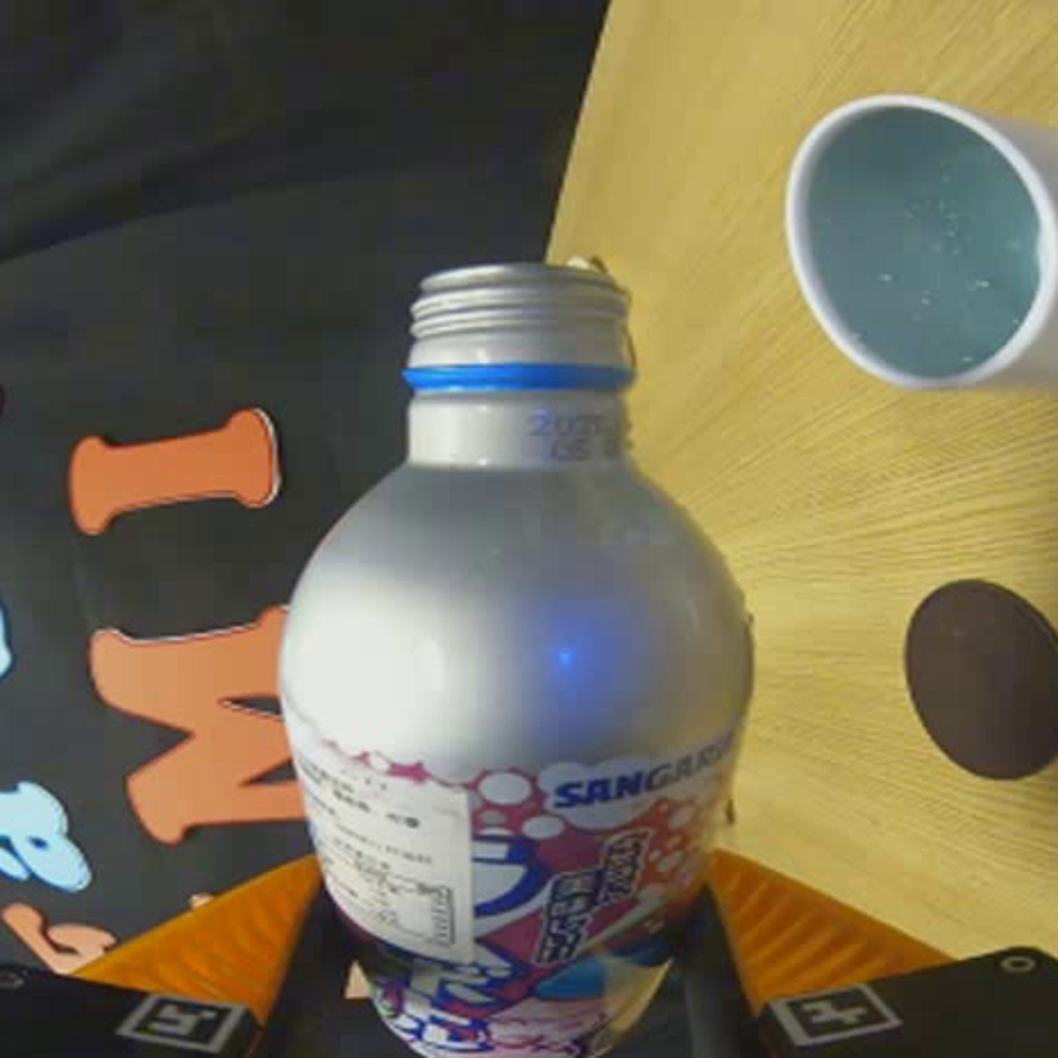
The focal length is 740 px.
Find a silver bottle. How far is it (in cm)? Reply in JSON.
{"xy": [514, 668], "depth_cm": 7.7}
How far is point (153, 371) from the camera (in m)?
0.711
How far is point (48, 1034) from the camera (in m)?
0.062
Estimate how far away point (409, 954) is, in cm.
10.0
